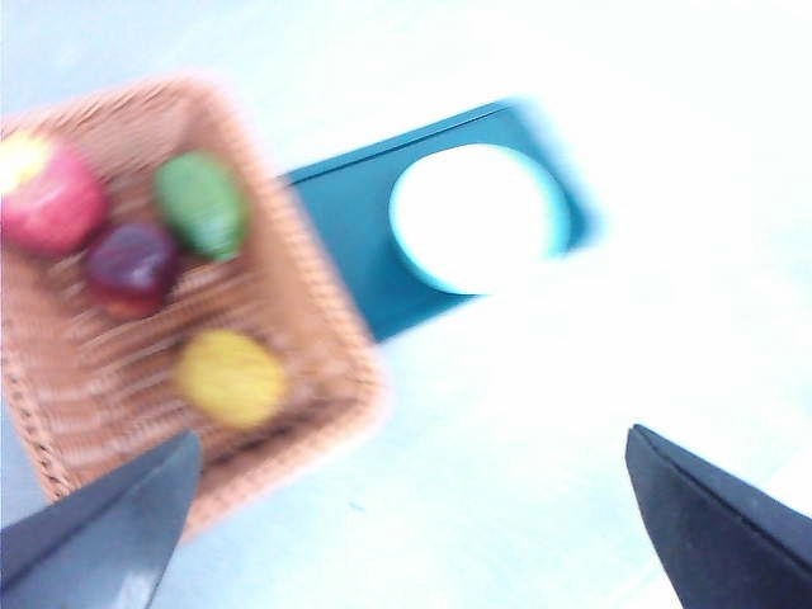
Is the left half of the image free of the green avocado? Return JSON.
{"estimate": "no"}
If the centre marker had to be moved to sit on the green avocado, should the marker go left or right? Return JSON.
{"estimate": "left"}
